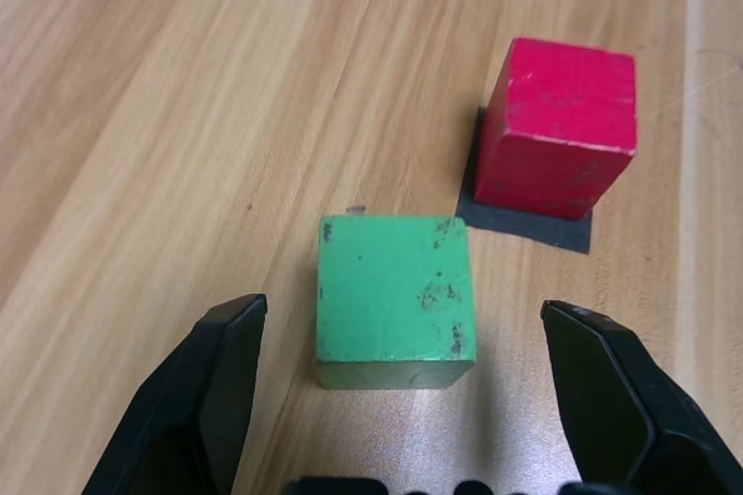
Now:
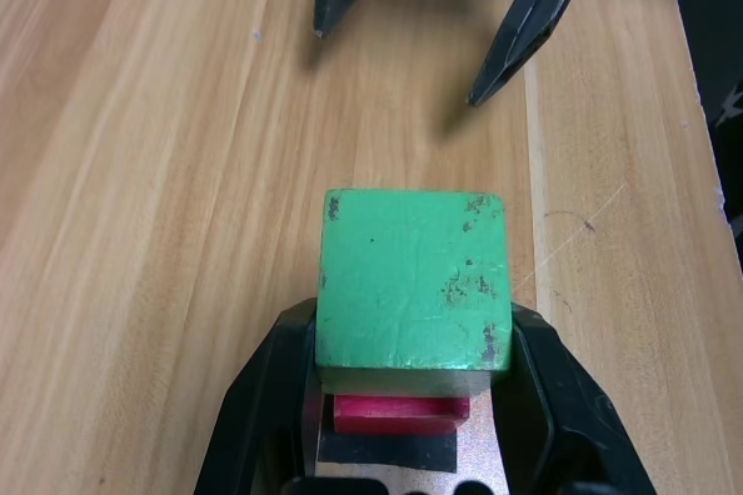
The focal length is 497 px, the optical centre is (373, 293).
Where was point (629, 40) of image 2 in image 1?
out of view
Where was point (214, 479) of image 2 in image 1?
on the gripper
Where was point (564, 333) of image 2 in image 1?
[709, 156]
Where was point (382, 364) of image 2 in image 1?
moved
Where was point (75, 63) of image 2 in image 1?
out of view
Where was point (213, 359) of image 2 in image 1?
[359, 126]
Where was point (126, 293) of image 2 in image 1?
[280, 61]
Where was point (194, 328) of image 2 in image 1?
[342, 98]
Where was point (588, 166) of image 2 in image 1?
out of view
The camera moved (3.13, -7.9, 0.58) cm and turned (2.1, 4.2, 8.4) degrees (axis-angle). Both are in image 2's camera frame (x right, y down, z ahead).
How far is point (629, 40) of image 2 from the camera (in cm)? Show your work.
Same point in image 1: out of view, so can't triangulate
Depth ≈ 26.3 cm
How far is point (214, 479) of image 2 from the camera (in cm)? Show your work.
Same point in image 1: it moves with the camera, so can't triangulate
Depth ≈ 6.9 cm
